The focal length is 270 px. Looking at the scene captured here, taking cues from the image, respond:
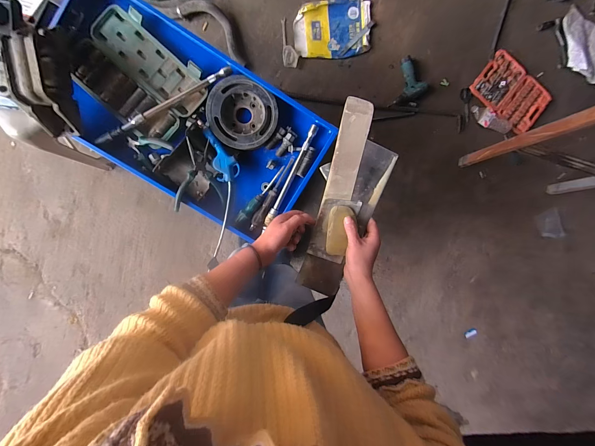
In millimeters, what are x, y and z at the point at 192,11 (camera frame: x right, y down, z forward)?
(-451, -914, 1180)

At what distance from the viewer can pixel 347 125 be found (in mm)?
525

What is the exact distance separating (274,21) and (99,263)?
55.44 inches

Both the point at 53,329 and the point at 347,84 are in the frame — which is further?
the point at 53,329

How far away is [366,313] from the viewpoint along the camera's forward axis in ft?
1.519

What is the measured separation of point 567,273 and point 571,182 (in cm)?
58.8

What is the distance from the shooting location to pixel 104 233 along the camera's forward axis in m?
1.339

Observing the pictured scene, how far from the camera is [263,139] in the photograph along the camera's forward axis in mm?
662

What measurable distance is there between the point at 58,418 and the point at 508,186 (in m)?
1.681

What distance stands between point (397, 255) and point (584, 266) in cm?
100.1

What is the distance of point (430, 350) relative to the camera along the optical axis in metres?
1.512

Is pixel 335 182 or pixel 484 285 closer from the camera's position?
pixel 335 182

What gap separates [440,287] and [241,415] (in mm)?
1495

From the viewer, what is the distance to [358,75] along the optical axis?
4.101 ft

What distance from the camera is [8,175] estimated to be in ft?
4.277

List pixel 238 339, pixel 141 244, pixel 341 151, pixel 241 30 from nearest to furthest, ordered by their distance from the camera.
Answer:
pixel 238 339
pixel 341 151
pixel 241 30
pixel 141 244

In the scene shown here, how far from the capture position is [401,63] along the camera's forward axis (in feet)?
3.974

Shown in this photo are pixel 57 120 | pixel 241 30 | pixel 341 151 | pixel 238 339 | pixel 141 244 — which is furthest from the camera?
pixel 141 244

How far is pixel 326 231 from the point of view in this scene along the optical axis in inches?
20.87

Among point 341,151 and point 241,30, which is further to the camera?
point 241,30

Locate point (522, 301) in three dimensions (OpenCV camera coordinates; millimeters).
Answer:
(1265, 441, 1509)

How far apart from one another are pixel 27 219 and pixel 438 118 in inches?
79.45

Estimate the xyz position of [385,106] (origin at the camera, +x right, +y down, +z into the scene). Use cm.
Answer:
(41.2, -54.4, 126.1)
